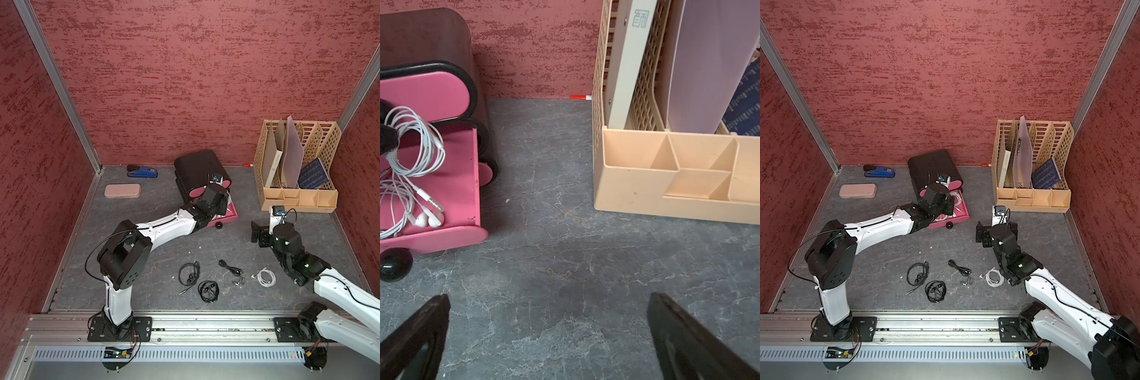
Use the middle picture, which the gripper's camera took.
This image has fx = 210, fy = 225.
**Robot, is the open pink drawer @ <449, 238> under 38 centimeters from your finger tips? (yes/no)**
yes

